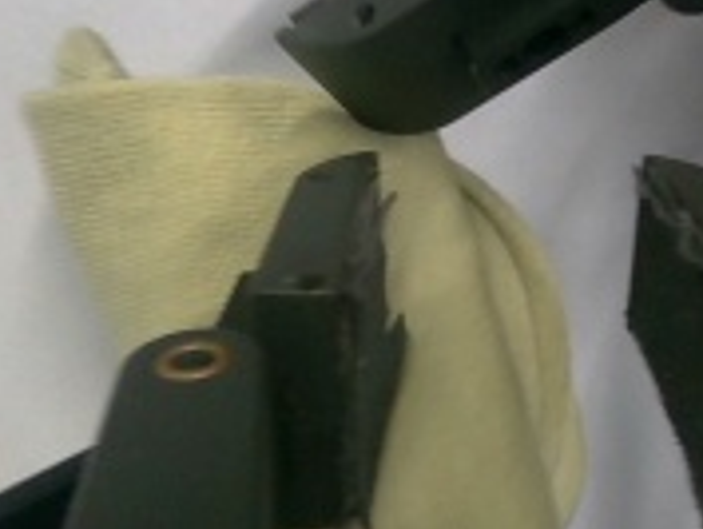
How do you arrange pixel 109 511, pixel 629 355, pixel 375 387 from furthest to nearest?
pixel 629 355, pixel 375 387, pixel 109 511

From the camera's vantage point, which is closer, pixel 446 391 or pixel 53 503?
pixel 53 503

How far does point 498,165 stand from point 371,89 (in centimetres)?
5.4

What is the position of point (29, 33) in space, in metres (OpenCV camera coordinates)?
(-0.054, -0.039, 0.153)

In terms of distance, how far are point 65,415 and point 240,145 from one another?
47mm

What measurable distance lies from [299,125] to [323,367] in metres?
0.045

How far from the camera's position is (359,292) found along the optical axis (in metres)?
0.082

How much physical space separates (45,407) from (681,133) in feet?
0.403

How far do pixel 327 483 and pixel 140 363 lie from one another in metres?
0.019

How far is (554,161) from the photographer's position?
156 millimetres

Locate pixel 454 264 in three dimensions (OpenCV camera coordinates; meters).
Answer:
(0.014, 0.000, 0.114)

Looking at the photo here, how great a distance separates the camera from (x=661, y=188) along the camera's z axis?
0.095m

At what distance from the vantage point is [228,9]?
161 mm

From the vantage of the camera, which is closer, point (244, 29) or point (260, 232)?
point (260, 232)

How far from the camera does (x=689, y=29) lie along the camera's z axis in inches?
6.95

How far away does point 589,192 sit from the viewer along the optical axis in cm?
15.5

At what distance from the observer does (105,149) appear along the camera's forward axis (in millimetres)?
113

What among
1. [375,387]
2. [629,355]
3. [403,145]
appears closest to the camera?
[375,387]

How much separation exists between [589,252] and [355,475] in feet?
0.279

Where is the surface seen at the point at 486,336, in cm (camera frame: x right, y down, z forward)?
(1.8, 0.9, 11.1)

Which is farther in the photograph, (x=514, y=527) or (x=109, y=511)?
(x=514, y=527)

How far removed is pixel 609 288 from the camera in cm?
14.6

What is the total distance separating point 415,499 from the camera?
0.103 metres
